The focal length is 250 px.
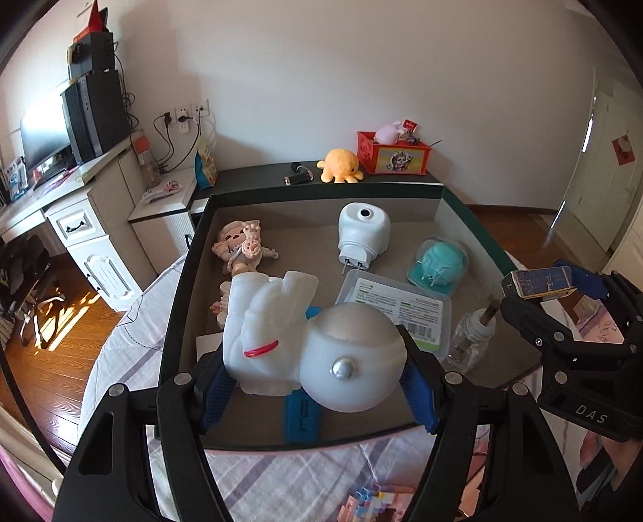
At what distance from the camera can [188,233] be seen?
940 millimetres

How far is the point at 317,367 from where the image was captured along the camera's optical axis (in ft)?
0.258

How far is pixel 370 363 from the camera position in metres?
0.075

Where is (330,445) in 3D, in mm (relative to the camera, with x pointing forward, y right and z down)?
(93, 7, 85)

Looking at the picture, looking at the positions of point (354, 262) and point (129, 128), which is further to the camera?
point (129, 128)

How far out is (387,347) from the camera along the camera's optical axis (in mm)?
80

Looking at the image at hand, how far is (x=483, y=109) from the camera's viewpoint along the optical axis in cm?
107.9

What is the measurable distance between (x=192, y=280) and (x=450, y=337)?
20.4cm

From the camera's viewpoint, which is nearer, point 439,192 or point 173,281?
point 173,281

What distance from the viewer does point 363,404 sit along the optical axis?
8.0 centimetres

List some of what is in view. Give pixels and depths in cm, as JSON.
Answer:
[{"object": "blue block", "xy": [302, 414], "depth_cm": 11.3}, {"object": "doll", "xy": [241, 245], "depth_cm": 20.8}]

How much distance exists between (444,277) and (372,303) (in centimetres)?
8.6

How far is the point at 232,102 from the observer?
36.70 inches

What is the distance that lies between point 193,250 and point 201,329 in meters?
0.066

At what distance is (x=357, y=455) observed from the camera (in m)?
0.127

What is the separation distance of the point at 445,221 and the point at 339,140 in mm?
1069

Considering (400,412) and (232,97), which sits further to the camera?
(232,97)

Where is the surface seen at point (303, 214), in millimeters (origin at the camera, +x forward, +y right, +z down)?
(275, -14, -56)
